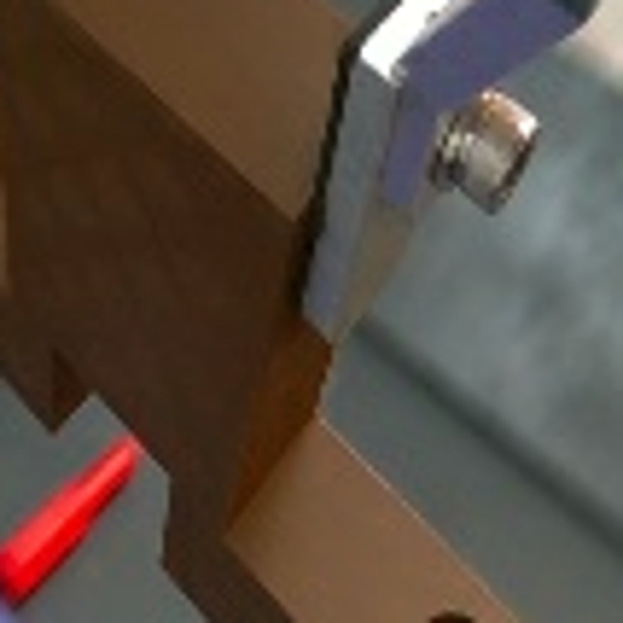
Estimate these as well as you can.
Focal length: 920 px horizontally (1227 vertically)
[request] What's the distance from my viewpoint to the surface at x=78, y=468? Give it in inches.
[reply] 19.9 inches
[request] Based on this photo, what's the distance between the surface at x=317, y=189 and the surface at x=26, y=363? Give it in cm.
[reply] 10.2 centimeters
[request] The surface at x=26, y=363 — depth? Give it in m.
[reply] 0.199 meters
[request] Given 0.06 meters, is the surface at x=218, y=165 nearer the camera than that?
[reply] no
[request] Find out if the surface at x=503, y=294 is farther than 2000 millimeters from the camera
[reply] no
